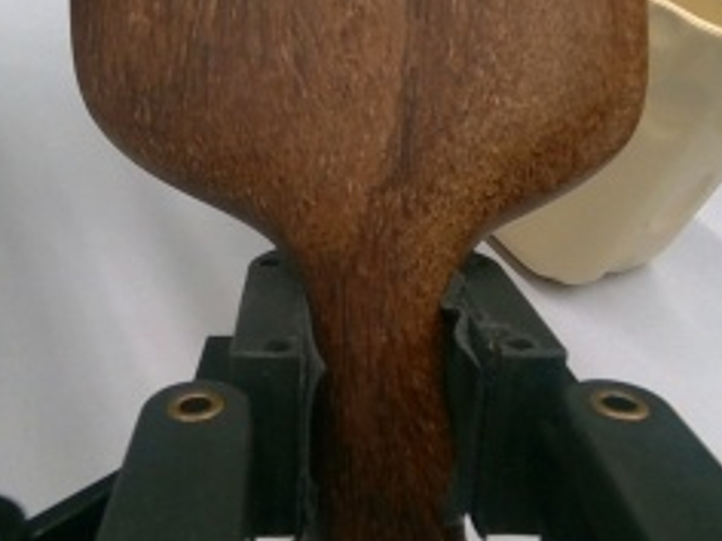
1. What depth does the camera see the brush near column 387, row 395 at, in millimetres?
Its depth is about 84 mm.
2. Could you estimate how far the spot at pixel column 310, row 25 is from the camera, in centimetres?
Around 8.8 cm.
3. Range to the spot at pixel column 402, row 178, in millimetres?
89 mm, roughly.
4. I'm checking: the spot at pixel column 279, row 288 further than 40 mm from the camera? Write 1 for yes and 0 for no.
1
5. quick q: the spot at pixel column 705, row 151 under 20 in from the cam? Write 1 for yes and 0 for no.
1
